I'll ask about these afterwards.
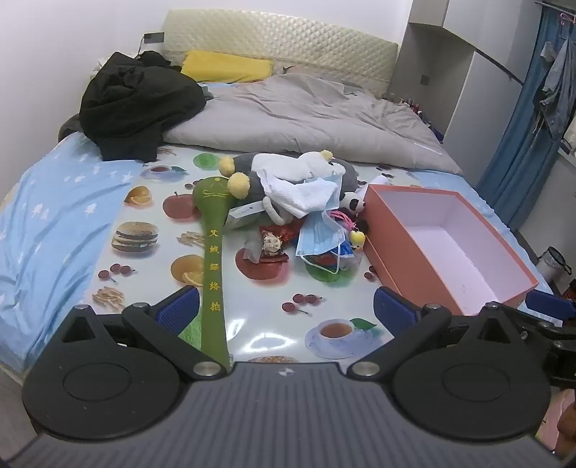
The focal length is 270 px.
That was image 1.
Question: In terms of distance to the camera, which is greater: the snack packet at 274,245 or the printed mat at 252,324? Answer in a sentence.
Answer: The snack packet, it's more distant.

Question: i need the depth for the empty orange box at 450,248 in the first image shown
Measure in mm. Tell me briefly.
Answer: Depth: 614 millimetres.

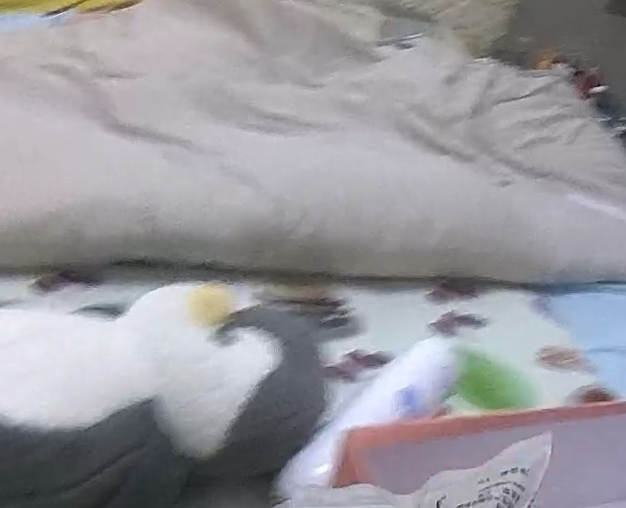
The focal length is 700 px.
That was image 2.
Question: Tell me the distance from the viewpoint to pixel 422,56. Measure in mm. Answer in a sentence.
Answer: The depth is 1272 millimetres.

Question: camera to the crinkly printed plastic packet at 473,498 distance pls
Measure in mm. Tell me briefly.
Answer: Roughly 141 millimetres.

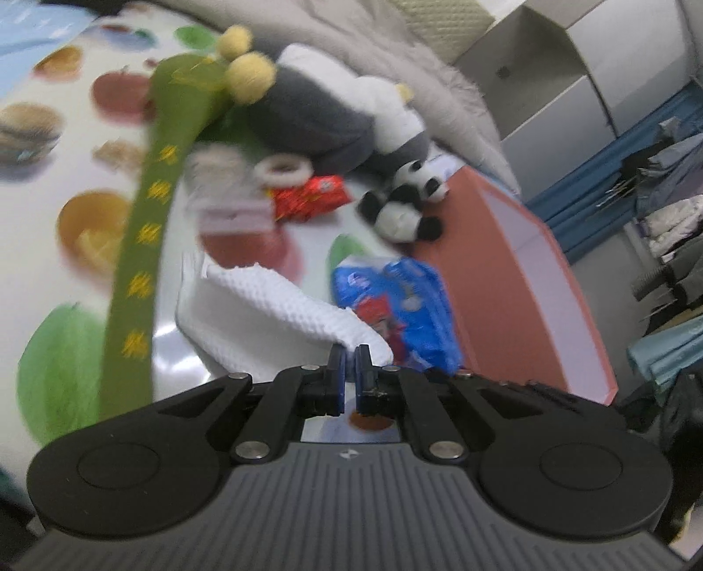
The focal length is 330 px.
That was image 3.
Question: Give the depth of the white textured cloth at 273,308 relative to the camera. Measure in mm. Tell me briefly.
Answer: Around 162 millimetres.

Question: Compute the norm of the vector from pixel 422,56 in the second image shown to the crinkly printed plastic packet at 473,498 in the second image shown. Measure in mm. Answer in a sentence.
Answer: The distance is about 1218 millimetres.

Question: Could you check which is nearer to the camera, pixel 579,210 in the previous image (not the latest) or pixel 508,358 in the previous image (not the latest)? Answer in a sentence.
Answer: That would be pixel 508,358 in the previous image (not the latest).

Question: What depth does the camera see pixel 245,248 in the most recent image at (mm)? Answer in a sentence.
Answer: Pixel 245,248 in the most recent image sits about 266 millimetres away.

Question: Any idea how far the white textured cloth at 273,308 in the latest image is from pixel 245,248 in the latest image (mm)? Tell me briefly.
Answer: Around 122 millimetres, point to point.

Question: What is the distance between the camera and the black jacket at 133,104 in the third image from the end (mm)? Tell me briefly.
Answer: About 642 millimetres.

